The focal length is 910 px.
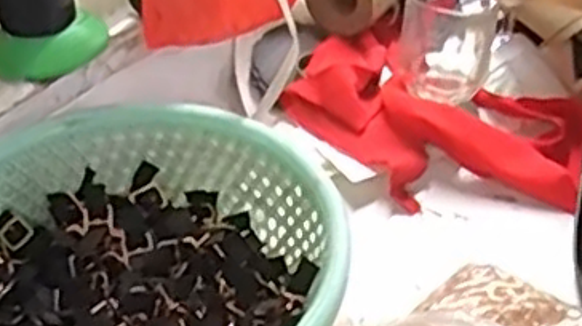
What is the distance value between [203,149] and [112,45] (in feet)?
0.44

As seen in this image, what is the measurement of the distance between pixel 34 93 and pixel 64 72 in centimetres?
2.9

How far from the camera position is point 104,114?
647 millimetres

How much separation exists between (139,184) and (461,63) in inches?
10.82

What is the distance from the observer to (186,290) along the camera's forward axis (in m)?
0.53

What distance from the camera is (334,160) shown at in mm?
693

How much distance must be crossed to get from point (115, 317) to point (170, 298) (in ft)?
0.11

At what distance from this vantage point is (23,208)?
63.4 cm

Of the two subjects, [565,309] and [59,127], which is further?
[59,127]

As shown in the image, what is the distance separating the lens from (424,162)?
26.67 inches

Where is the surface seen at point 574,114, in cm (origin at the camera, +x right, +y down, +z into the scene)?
(21.8, -3.8, 69.6)

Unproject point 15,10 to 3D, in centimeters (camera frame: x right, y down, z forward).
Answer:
(-19.8, -10.9, 68.6)

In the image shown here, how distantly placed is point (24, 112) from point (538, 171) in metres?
0.37

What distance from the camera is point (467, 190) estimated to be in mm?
690

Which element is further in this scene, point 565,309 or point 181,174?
point 181,174

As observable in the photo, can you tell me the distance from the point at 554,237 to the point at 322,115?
0.687 ft

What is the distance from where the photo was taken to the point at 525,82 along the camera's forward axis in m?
0.79

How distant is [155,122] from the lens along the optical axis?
642 mm

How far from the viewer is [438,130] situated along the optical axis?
2.220 ft

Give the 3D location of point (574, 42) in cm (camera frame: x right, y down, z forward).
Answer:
(21.6, -9.2, 69.3)

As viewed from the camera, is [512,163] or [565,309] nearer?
[565,309]
